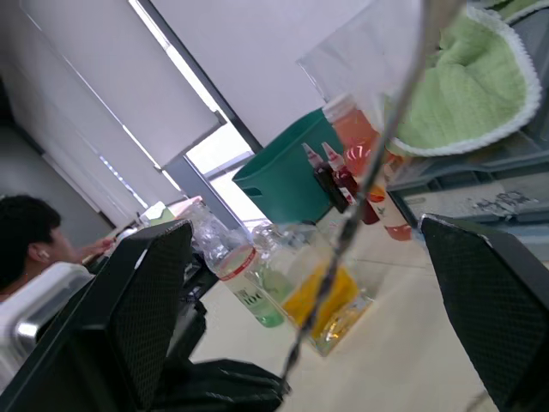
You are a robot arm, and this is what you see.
Of the point at (205, 214) and the point at (515, 186), the more remote from the camera is the point at (205, 214).
Comparing the point at (327, 317) with the point at (352, 48), the object at greater depth is the point at (352, 48).
The picture puts the point at (423, 225) at a depth of 0.103 meters.
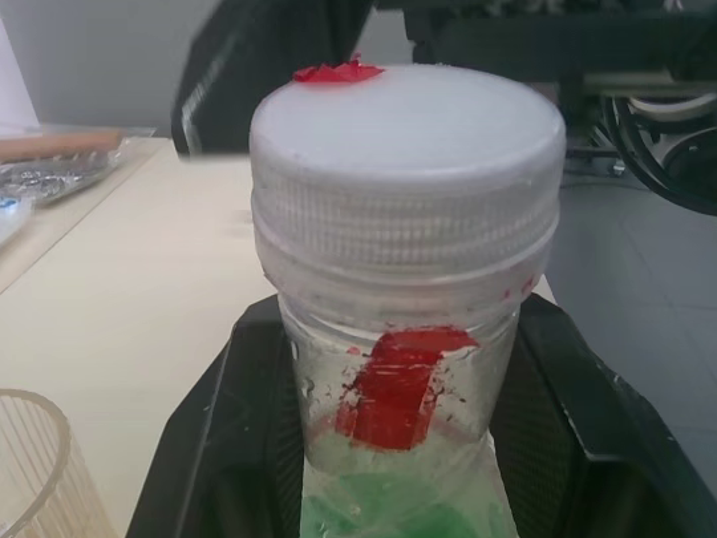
Of the point at (491, 19) and the point at (260, 320), the more remote from the camera is the point at (491, 19).
Comparing the point at (94, 187) with the point at (430, 517), the object at greater depth is the point at (94, 187).
The picture puts the point at (283, 93) at a depth of 0.065 meters.
